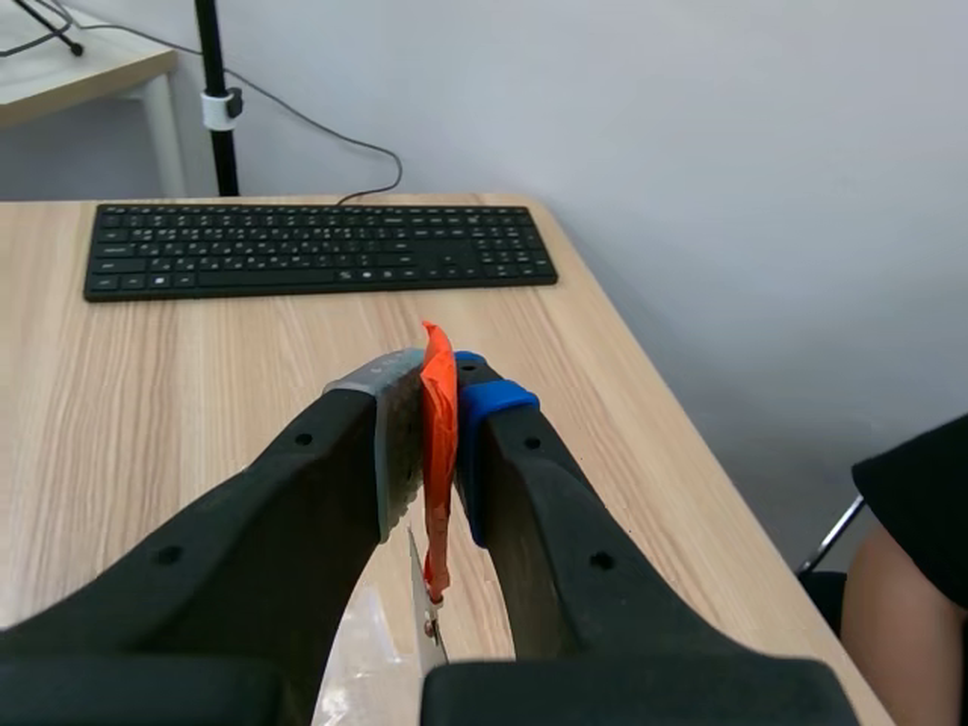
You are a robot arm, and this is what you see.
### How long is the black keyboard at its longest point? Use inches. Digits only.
16.0

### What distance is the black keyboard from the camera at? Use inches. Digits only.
19.6

